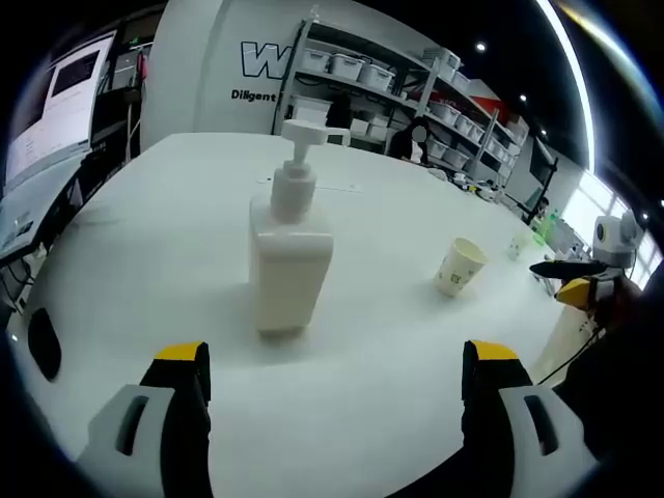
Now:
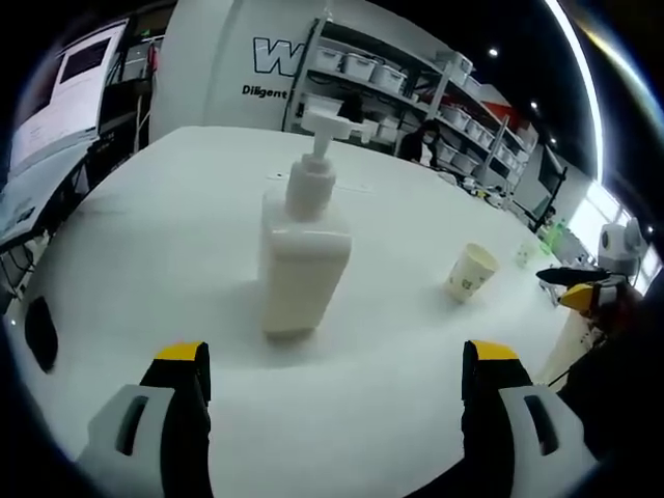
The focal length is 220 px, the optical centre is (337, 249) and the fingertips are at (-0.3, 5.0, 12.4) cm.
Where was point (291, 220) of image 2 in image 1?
[276, 223]
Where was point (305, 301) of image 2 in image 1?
[294, 300]
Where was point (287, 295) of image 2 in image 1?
[276, 294]
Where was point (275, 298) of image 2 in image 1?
[265, 298]
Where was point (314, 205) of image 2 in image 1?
[297, 208]
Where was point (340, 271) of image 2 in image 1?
[325, 270]
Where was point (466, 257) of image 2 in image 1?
[454, 252]
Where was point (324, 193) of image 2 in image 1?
[305, 196]
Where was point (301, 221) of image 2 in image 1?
[286, 223]
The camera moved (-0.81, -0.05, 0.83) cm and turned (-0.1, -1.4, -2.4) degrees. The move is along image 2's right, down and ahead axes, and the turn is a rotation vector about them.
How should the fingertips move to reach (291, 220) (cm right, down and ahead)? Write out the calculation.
In image 1: (276, 223)
Lens distortion: small
Without the rotation = (276, 223) rotated by (0.1, 1.4, 2.4) degrees = (283, 220)
Shift in x = 283 − 291 = -8 px, too small to triangulate
Depth ≈ 14.7 cm
Right of the camera = (x − centre x) × depth ÷ focal length = (291 − 337) × 14.7 ÷ 220 = -3.1 cm
Down from the camera = (y − centre y) × depth ÷ focal length = (220 − 249) × 14.7 ÷ 220 = -1.9 cm
Offset = (right, down, depth) − fingertips = (-3.1, -1.9, 14.7) − (-0.3, 5.0, 12.4) = (-2.8, -6.9, 2.3) cm
Is that point where the fingertips would close? no
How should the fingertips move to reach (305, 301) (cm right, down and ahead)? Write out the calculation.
In image 1: (294, 300)
Lens distortion: small
Without the rotation = (294, 300) rotated by (0.1, 1.4, 2.4) degrees = (297, 298)
Shift in x = 297 − 305 = -8 px, too small to triangulate
Depth ≈ 17.4 cm
Right of the camera = (x − centre x) × depth ÷ focal length = (305 − 337) × 17.4 ÷ 220 = -2.5 cm
Down from the camera = (y − centre y) × depth ÷ focal length = (301 − 249) × 17.4 ÷ 220 = 4.1 cm
Offset = (right, down, depth) − fingertips = (-2.5, 4.1, 17.4) − (-0.3, 5.0, 12.4) = (-2.2, -0.9, 5.0) cm
Is that point where the fingertips would close? no
